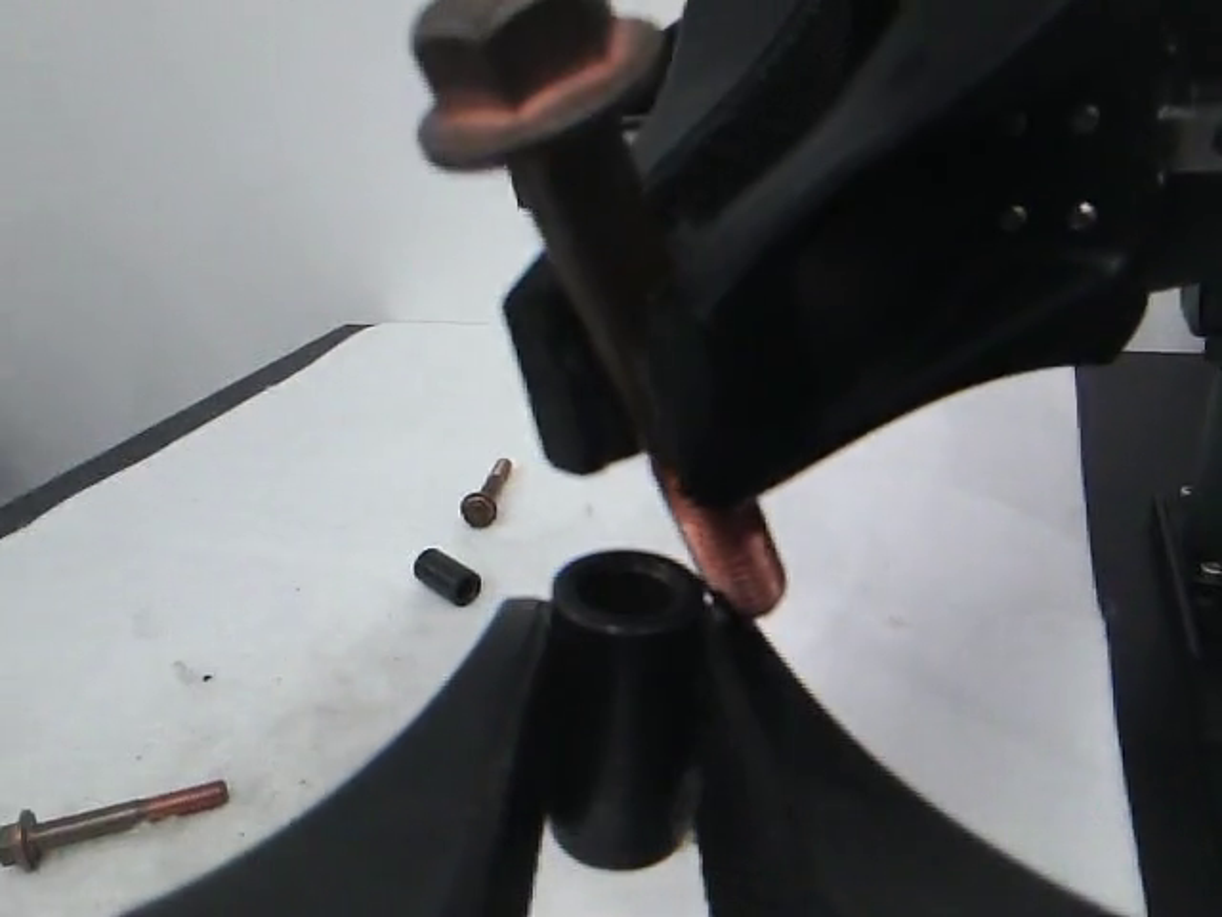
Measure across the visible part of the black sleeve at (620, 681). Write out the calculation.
Real span ≈ 3.7 cm
Edges: (605, 870), (631, 550)
Apparent span = √((631 - 605)² + (870 - 550)²) = 321 px
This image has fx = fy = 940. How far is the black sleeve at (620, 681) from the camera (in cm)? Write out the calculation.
Distance = focal length · real span / apparent span = 940 · 3.7 / 321 = 10.8 cm
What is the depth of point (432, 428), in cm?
64.8
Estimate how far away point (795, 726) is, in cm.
8.6
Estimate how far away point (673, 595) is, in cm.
10.9
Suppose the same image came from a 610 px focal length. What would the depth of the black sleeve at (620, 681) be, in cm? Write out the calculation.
Distance = focal length · real span / apparent span = 610 · 3.7 / 321 = 7.0 cm
